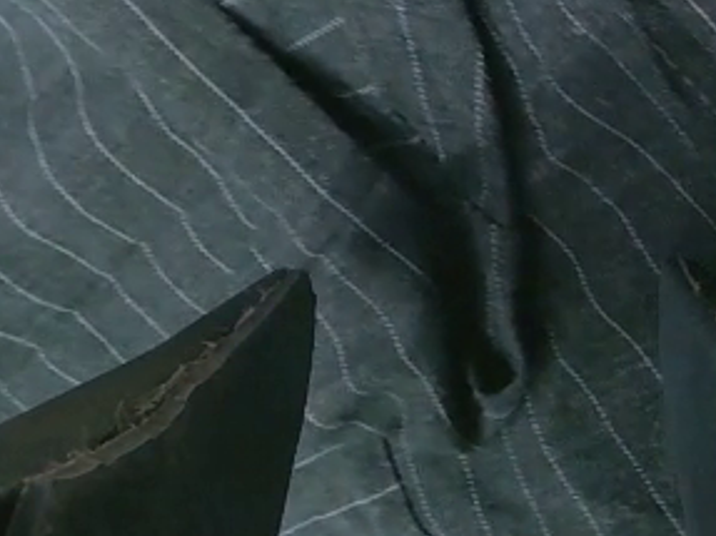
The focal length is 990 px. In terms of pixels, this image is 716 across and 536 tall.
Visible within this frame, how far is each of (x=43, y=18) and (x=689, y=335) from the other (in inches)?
5.12

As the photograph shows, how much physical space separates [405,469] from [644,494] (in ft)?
0.151

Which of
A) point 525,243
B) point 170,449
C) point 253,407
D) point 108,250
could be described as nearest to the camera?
point 170,449

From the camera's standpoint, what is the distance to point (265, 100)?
162 mm

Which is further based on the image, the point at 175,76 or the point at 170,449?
the point at 175,76

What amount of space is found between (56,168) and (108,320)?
32mm

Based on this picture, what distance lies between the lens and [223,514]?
111 millimetres

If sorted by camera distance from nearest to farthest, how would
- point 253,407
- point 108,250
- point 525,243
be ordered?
point 253,407 < point 525,243 < point 108,250

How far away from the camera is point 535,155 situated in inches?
5.77

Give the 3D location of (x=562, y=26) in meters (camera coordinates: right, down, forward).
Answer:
(0.029, -0.034, 0.135)

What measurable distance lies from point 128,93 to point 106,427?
9.9cm

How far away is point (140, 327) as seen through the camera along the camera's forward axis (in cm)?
20.0

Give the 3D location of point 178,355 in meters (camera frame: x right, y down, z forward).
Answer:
(-0.019, 0.009, 0.113)

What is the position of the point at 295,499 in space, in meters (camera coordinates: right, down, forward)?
(-0.011, 0.044, 0.199)

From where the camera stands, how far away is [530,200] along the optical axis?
0.150 metres

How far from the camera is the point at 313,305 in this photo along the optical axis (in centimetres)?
15.5

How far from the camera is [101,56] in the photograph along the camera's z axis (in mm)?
180

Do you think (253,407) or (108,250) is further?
(108,250)

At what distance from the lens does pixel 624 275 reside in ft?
0.485

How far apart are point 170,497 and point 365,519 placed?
0.102 metres

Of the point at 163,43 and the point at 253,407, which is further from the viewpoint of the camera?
the point at 163,43

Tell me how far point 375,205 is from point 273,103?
2.4 centimetres

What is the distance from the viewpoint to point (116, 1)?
0.567 ft
